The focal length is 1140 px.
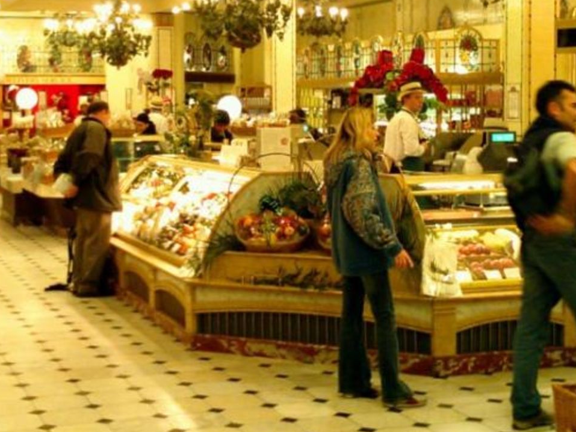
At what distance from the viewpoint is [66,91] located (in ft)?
100

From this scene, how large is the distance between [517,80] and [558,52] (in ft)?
1.91

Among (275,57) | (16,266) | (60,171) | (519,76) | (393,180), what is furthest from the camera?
(275,57)

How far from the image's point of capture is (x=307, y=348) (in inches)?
283

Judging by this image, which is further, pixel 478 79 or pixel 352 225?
pixel 478 79

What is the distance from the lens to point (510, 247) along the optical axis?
7.05 meters

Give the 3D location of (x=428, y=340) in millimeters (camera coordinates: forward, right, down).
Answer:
(6737, 815, 725)

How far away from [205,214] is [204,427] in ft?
8.37

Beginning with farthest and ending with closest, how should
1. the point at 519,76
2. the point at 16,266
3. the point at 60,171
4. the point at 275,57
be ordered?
the point at 275,57, the point at 519,76, the point at 16,266, the point at 60,171

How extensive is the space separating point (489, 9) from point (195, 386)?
51.6ft

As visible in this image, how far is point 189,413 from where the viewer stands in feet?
19.9

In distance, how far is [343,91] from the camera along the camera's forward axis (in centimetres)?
2072

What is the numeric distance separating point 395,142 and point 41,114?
11.8 meters

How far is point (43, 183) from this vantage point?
14.2m

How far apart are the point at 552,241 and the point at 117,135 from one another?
9.04 meters

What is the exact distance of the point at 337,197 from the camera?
19.5 feet

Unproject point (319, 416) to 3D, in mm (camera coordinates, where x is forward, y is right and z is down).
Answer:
(5970, 160, 1030)

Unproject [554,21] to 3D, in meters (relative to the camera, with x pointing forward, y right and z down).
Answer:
(13.45, 3.14, -2.29)

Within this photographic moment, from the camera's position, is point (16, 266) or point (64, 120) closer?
point (16, 266)

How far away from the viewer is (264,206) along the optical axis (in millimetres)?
7448

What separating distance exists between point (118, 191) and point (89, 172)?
0.44 m

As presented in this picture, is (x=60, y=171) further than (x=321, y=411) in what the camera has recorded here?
Yes

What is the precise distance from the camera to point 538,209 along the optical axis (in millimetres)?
5408
